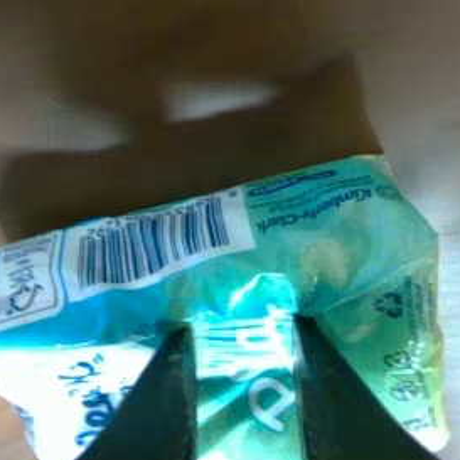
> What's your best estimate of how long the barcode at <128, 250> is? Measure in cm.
2.6 cm
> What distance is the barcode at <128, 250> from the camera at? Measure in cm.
9.1 cm
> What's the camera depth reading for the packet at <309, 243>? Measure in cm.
8.5 cm
